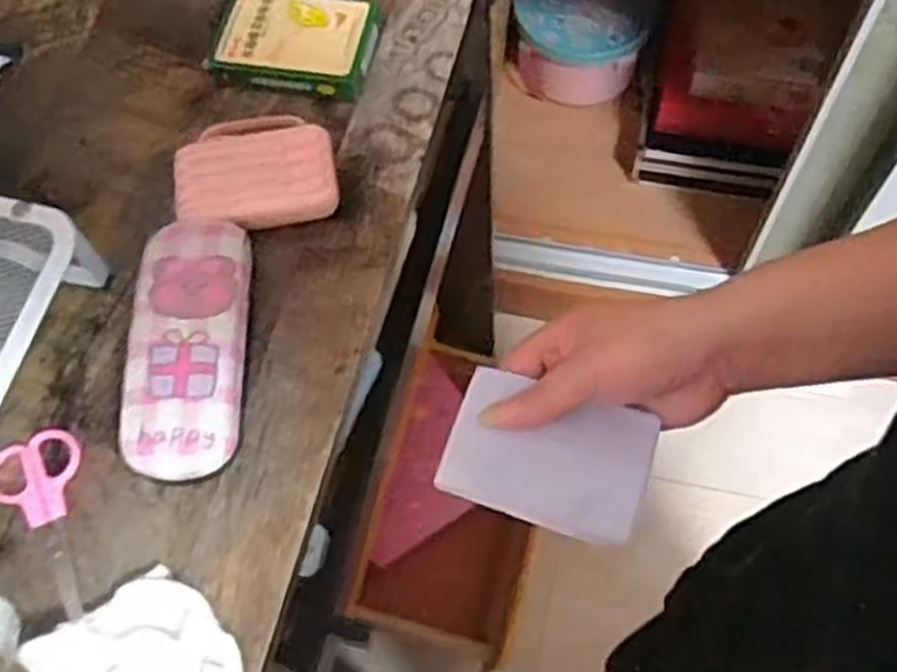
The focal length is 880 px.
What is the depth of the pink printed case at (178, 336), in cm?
50.9
